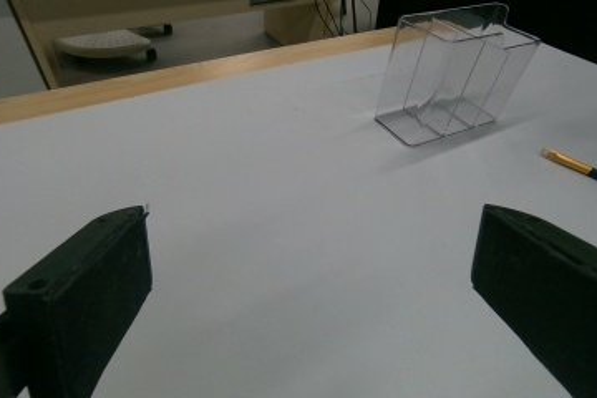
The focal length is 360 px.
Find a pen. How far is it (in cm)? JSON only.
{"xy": [553, 155], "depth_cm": 33.5}
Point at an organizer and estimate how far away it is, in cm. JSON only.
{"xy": [460, 58], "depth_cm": 28.7}
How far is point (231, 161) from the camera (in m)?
0.32
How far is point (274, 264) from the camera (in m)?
0.24
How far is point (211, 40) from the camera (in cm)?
197.3
